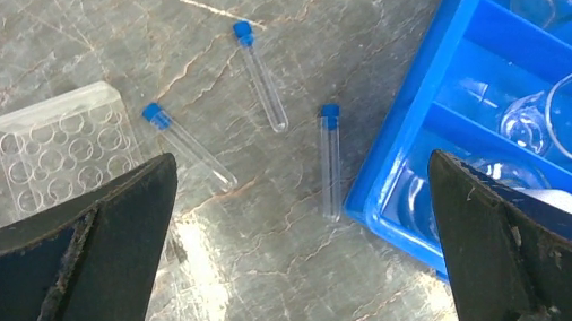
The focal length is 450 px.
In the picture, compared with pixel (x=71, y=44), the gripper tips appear lower.
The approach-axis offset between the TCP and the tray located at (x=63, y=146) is 9.5 centimeters.
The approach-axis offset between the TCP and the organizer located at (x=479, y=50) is 17.9 centimeters.
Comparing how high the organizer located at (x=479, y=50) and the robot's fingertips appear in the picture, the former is higher.
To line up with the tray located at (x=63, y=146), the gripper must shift left.
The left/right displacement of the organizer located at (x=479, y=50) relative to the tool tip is 13.9 centimeters to the right.
